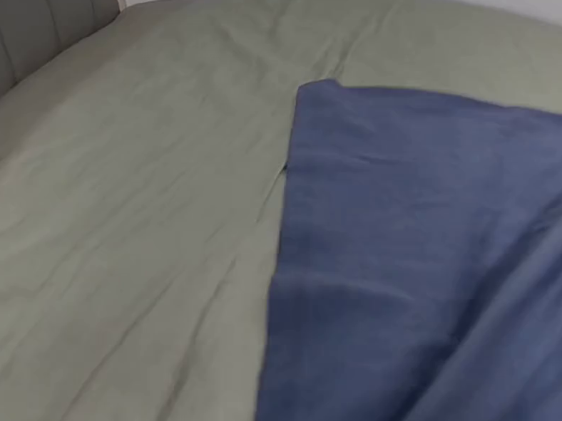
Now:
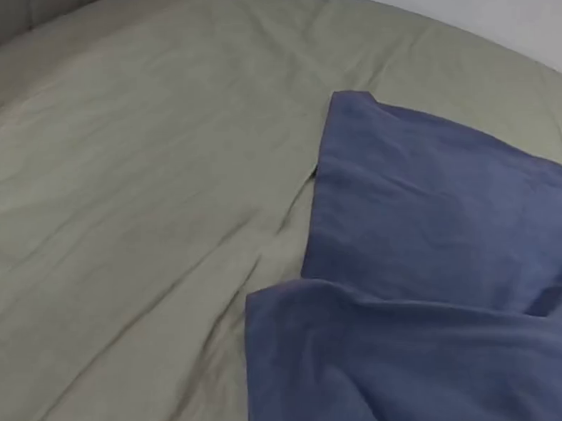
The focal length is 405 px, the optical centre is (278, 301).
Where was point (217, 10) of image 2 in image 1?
[187, 30]
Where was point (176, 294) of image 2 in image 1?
[167, 296]
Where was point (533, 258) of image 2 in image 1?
[512, 204]
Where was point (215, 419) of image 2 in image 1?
[208, 397]
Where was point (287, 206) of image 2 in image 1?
[262, 200]
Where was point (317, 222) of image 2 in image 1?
[290, 210]
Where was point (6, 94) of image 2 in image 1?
[3, 149]
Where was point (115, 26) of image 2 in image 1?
[93, 66]
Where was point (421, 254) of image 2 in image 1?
[392, 221]
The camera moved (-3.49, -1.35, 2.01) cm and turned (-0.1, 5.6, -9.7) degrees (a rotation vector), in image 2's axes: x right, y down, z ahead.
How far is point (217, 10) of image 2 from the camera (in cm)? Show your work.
Match in image 1: (187, 30)
Lens distortion: too large to triangulate
Estimated depth ≈ 58.1 cm
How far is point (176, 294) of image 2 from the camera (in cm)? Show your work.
Match in image 1: (167, 296)
Lens distortion: small
Without the rotation = (167, 296) rotated by (0.1, -5.6, 9.7) degrees = (126, 272)
Disparity in x = 126 - 176 = -50 px
Pixels from centre = 126 - 278 = -152 px
Depth = (focal length × move right - pixels from centre × move ahead) / disparity = (405 × (-3.49) - (-152) × 2.01) / (-50) = (-1413.45 - (-305.52)) / (-50) = -1107.93 / (-50) = 22.2 cm
